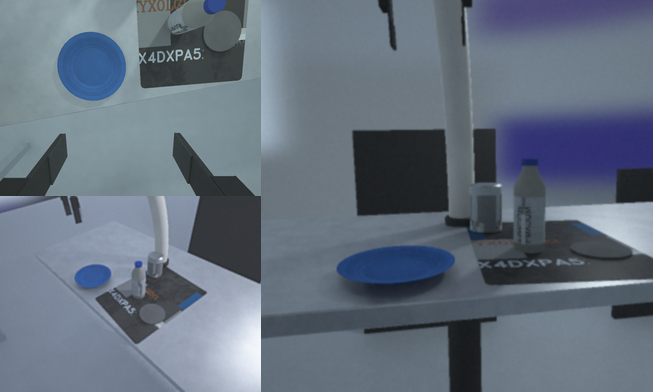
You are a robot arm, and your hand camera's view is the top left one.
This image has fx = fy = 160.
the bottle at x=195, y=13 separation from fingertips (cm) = 28
